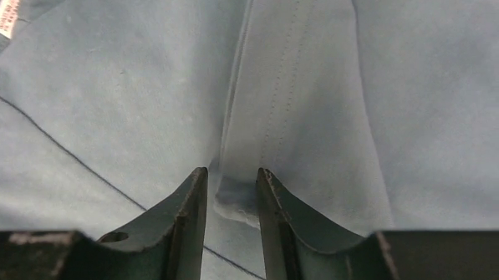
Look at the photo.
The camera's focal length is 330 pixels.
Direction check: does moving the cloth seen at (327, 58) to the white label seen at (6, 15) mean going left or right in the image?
Left.
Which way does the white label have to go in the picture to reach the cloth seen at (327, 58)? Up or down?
Down.
